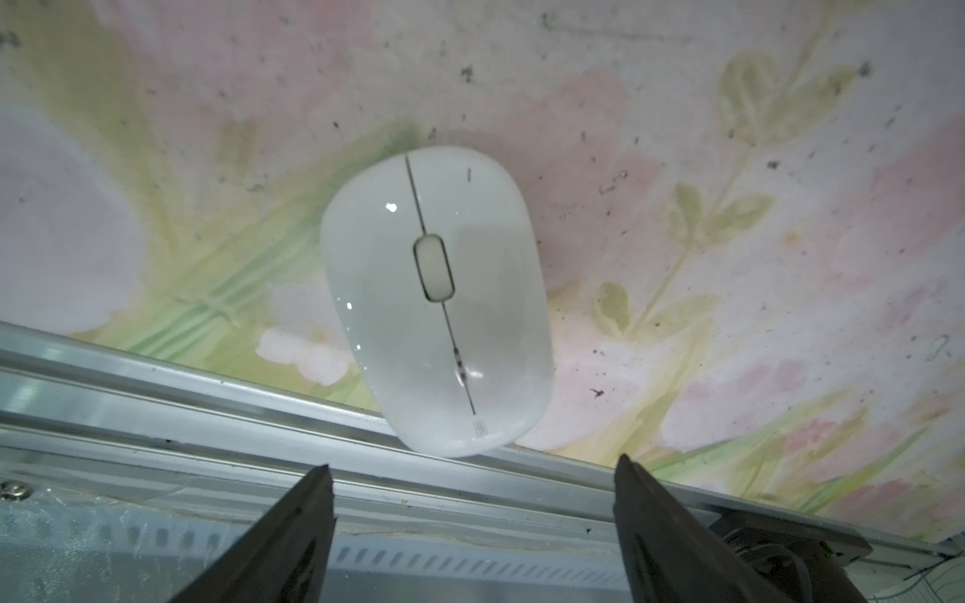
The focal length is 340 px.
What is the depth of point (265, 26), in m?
0.076
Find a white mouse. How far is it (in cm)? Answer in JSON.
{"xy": [430, 258], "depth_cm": 8.5}
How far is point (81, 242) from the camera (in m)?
0.094
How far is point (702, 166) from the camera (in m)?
0.105
